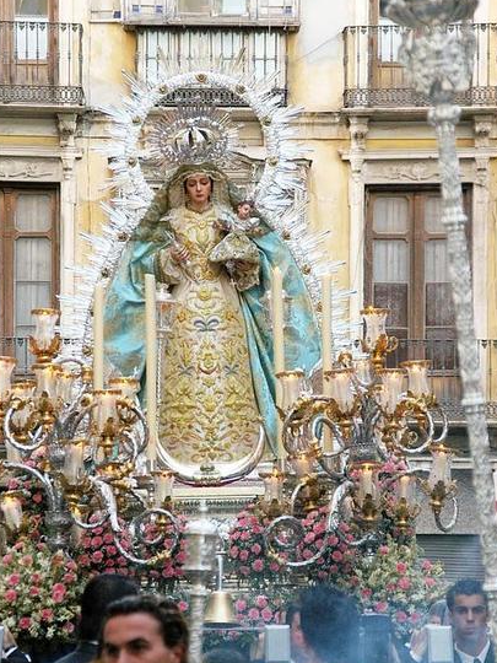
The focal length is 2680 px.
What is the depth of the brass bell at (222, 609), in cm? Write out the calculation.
Edges: (220, 589), (220, 624)
Actual span ≈ 17.2 cm
Apparent span = 624 − 589 = 35 px
Depth = focal length × actual span ÷ apparent span = 2680 × 17.2 ÷ 35 = 1317.0 cm
